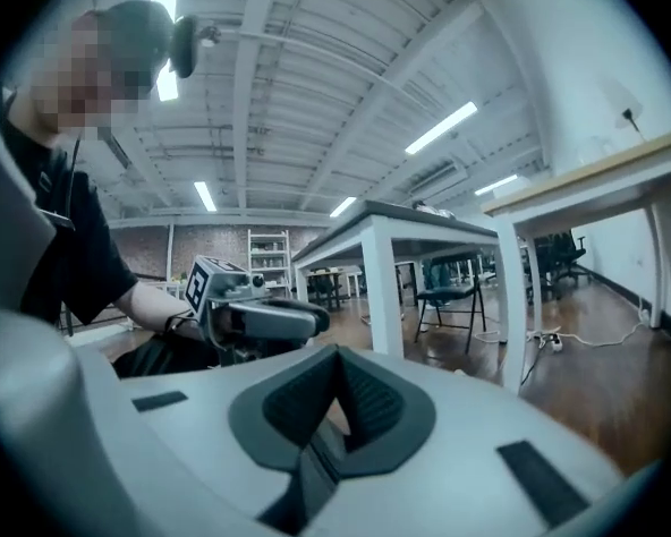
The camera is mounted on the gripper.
Quick check: how far is the spot at pixel (249, 181) from the spot at pixel (364, 182) in m? Just the number.
2.57

How far away from the viewer does the spot at pixel (344, 131) sit in m? Just the number.
2.19

From where the camera stands, is the spot at pixel (400, 133) or the spot at pixel (261, 107) closer?
spot at pixel (261, 107)

From the camera's point of view, is the spot at pixel (364, 182) or the spot at pixel (323, 338) farther away?
spot at pixel (364, 182)

I'm wondering how far the spot at pixel (261, 107) is from the spot at pixel (400, 133). In m, please. Just the number.
2.23

